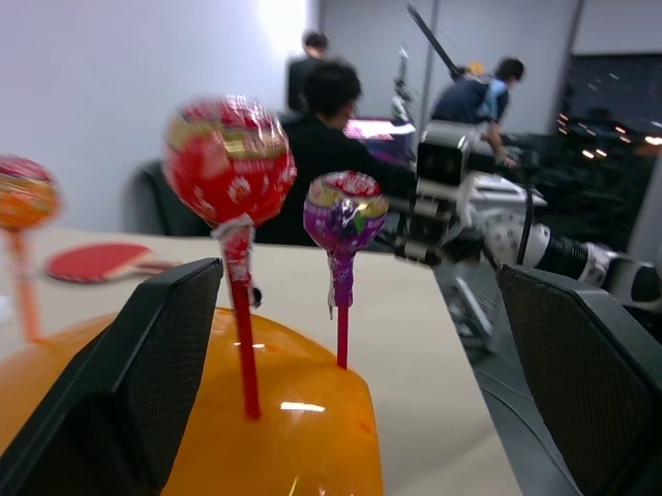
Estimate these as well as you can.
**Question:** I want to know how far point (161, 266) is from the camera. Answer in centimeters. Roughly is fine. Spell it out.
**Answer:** sixty-five centimetres

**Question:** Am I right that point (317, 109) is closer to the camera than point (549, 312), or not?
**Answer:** no

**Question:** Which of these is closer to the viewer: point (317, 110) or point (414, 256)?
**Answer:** point (414, 256)

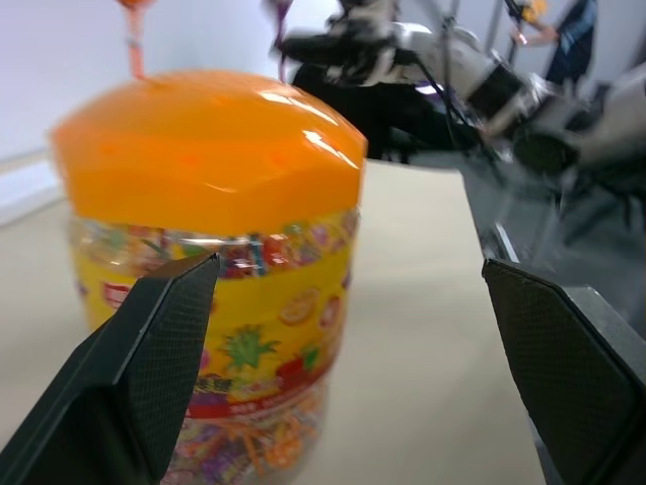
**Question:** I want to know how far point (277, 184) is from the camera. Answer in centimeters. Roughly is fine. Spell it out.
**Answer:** fourteen centimetres

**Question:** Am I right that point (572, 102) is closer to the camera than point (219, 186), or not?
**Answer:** no

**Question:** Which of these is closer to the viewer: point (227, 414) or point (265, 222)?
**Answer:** point (265, 222)

